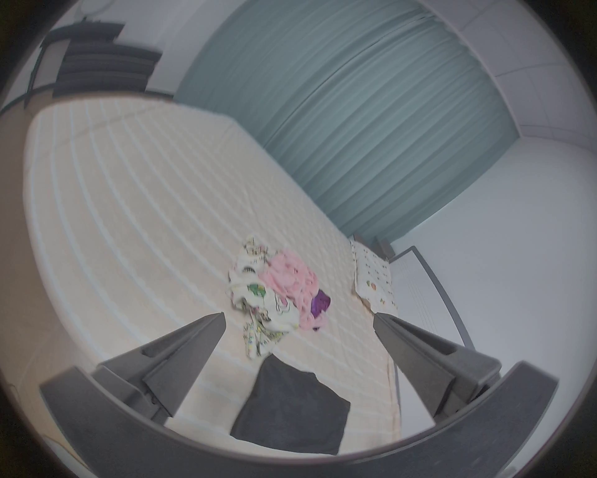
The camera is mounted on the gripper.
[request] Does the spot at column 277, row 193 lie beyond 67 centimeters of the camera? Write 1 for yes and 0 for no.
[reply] 1
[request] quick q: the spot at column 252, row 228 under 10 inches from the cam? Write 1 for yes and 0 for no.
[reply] 0
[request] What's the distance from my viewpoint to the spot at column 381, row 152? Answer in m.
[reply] About 1.297 meters from the camera.
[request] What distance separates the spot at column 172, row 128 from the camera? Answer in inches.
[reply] It's 21.0 inches away.
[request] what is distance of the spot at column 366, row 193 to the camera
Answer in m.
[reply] It's about 1.516 meters away.
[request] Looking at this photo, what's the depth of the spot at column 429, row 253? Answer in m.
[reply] Estimated at 1.109 meters.
